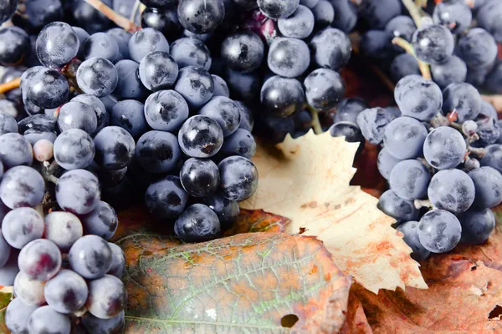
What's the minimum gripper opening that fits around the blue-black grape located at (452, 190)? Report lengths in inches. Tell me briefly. The blue-black grape located at (452, 190) has a width of 0.6 in.
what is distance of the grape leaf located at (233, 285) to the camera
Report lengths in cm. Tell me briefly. The camera sees the grape leaf located at (233, 285) at a depth of 23.9 cm.
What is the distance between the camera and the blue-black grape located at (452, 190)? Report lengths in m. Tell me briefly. Measured from the camera, the blue-black grape located at (452, 190) is 0.259 m away.
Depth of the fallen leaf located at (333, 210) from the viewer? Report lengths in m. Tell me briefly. Measured from the camera, the fallen leaf located at (333, 210) is 0.276 m away.
